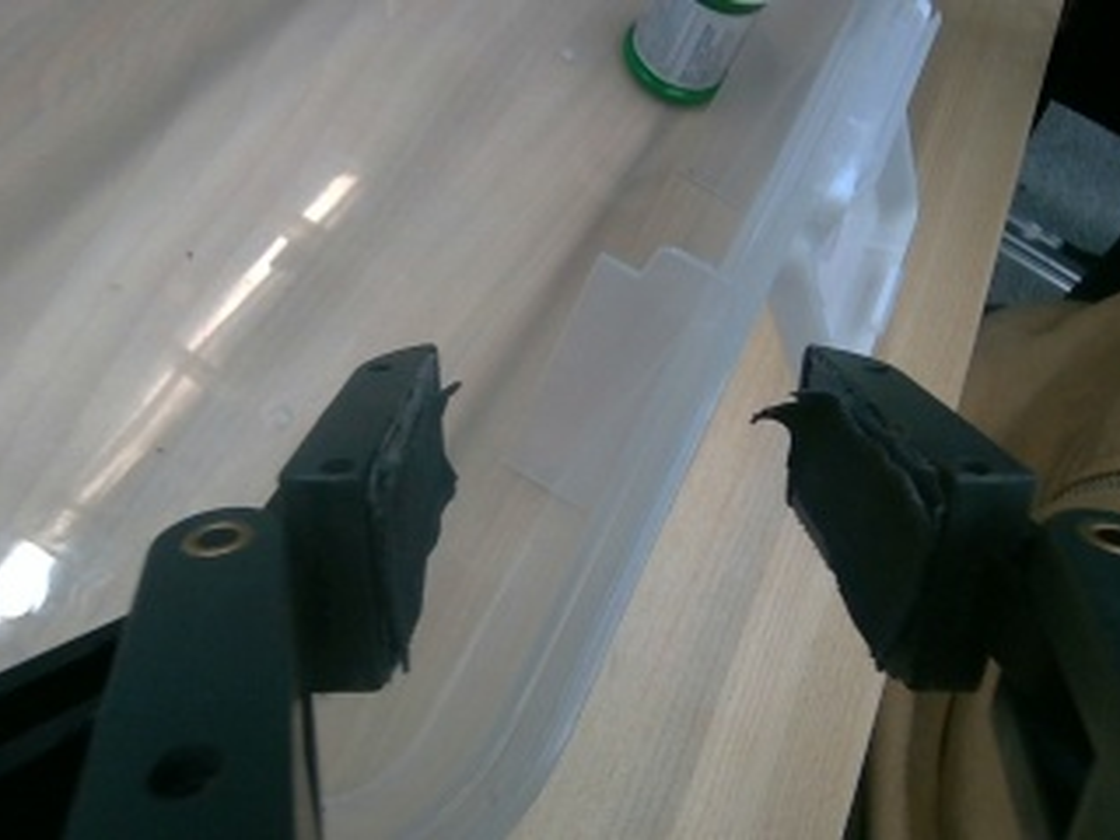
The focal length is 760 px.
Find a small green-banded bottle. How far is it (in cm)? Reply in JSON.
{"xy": [687, 47], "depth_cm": 24.5}
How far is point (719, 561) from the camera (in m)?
0.203
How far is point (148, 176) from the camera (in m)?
0.206
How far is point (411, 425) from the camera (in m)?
0.091
